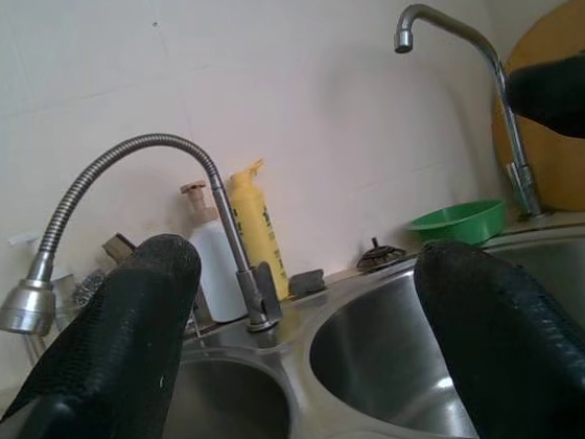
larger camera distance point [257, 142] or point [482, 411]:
point [257, 142]
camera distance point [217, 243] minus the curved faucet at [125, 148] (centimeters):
12
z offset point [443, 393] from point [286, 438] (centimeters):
23
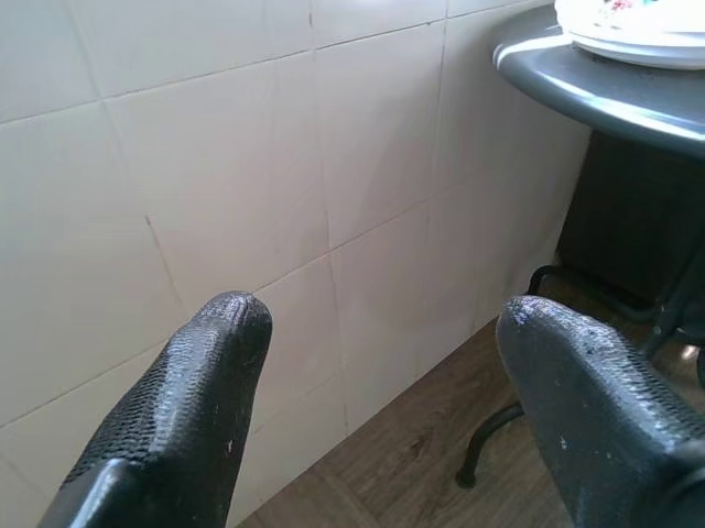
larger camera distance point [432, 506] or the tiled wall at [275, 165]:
point [432, 506]
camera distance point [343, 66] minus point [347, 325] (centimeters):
-23
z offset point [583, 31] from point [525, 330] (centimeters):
30
